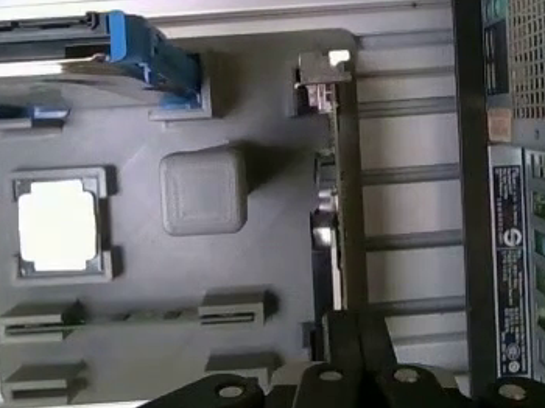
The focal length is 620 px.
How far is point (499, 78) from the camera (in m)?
0.320
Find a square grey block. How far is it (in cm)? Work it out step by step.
Location: (204, 184)
Endpoints: (162, 194), (246, 189)
Size in pixels = √((246 - 162)² + (194 - 189)²) = 84 px
Real size ≈ 2.9 cm
Depth = focal length × real size / size in pixels = 620 × 2.9 / 84 = 21.4 cm
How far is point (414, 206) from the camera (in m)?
0.360
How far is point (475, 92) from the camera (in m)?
0.342
